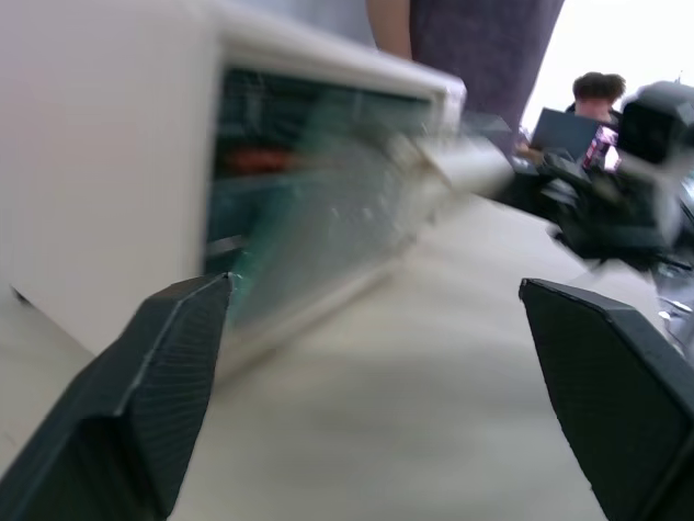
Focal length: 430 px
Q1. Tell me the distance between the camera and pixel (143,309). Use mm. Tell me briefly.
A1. Pixel (143,309) appears at a camera distance of 72 millimetres.

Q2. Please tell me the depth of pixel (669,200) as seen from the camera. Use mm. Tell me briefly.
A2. Looking through the camera, pixel (669,200) is about 271 millimetres away.

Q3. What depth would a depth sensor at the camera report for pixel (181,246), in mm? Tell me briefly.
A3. The camera depth at pixel (181,246) is 168 millimetres.

